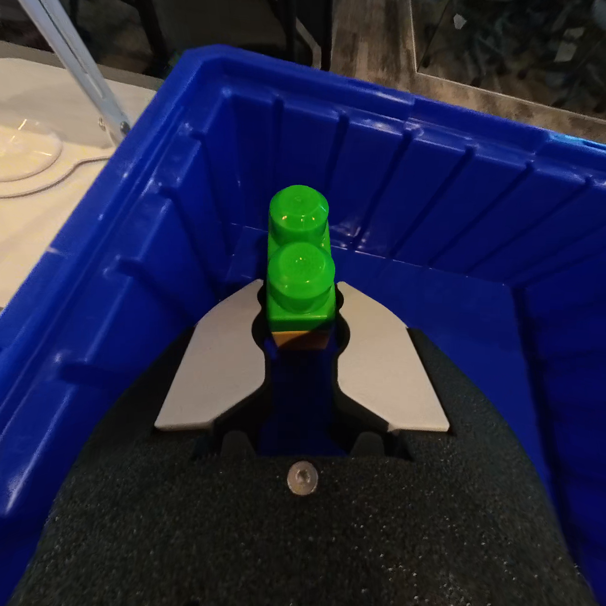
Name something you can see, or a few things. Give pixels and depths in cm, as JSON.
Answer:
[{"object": "blue bin", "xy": [131, 262], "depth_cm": 7.8}, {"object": "yellow block", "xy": [300, 341], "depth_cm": 13.7}, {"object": "green mega block", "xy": [300, 262], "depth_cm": 9.9}]

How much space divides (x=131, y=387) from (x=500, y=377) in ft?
0.711

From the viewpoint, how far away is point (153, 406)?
6.6cm

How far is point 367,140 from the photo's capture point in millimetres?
126

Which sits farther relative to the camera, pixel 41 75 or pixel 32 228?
pixel 41 75

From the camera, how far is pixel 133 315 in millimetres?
81

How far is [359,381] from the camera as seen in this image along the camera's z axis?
0.072 metres

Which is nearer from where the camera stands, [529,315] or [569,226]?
[569,226]

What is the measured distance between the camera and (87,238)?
0.070m

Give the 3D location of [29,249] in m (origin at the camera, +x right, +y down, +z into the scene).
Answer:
(-0.178, -0.035, 0.166)

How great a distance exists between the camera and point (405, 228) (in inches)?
6.83

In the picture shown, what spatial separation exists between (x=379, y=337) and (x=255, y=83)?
0.419 ft

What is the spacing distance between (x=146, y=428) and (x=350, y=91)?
0.496ft

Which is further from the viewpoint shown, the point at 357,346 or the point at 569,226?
the point at 569,226

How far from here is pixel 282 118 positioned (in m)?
0.124

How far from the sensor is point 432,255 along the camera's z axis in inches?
7.59

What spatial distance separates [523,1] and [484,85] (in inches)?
17.40

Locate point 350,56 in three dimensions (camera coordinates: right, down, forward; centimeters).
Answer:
(33.9, -175.3, 180.5)
